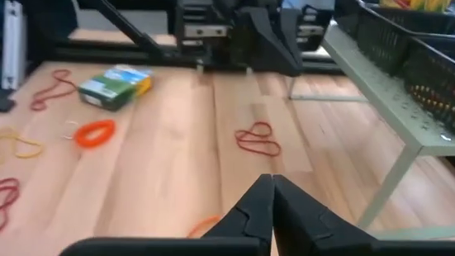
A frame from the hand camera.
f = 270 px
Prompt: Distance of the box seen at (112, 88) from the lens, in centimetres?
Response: approximately 44.1 centimetres

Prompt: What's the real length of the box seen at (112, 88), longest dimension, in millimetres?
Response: approximately 122 millimetres

